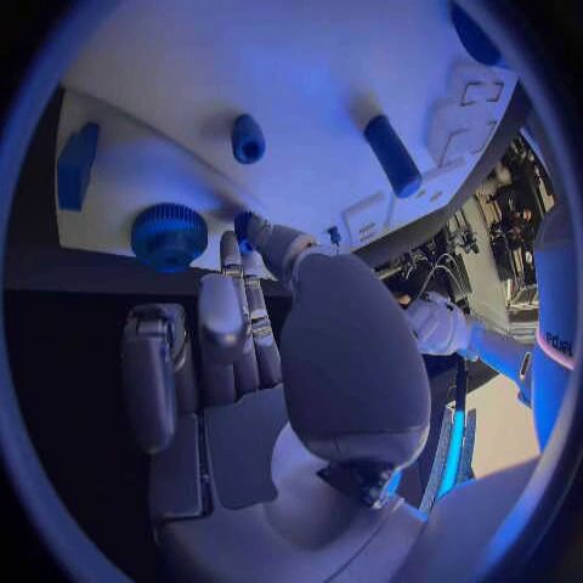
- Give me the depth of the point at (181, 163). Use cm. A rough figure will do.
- 7 cm
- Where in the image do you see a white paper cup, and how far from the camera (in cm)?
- no white paper cup visible
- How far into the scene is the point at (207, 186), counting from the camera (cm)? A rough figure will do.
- 9 cm
